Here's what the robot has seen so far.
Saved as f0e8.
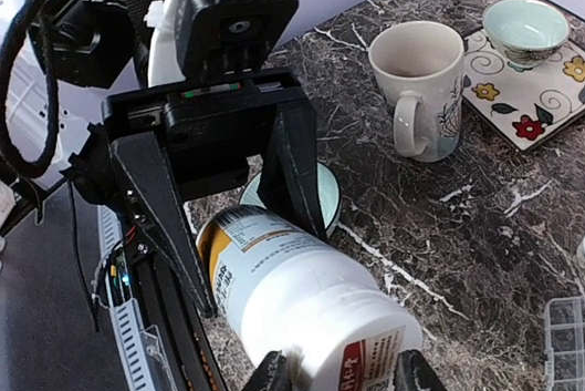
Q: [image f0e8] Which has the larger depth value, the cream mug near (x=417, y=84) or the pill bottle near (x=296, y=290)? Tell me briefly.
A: It would be the cream mug.
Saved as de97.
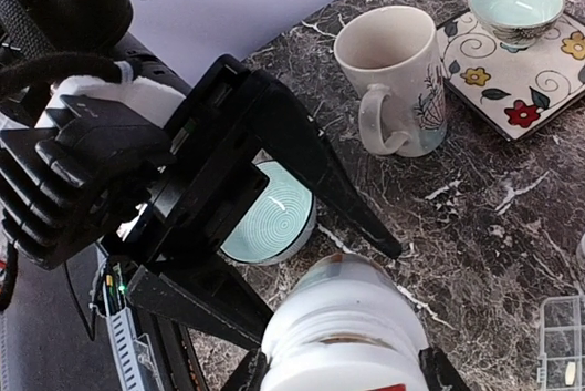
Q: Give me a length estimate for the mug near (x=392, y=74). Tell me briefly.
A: Looks like 6.1 inches.
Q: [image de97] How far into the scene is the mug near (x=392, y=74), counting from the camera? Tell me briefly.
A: Around 11.5 inches.
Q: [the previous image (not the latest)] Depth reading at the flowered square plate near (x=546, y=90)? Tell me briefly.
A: Approximately 17.1 inches.
